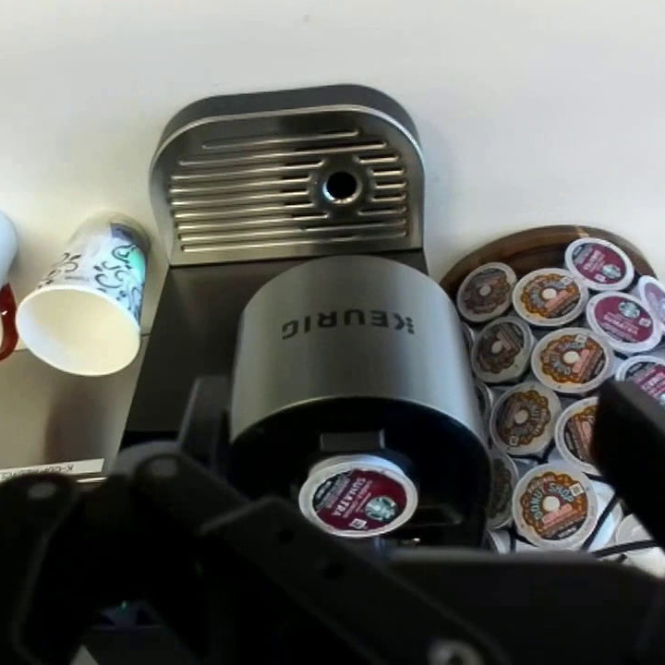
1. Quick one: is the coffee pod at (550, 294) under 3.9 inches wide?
Yes.
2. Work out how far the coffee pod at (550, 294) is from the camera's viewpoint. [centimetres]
Approx. 48.1 centimetres.
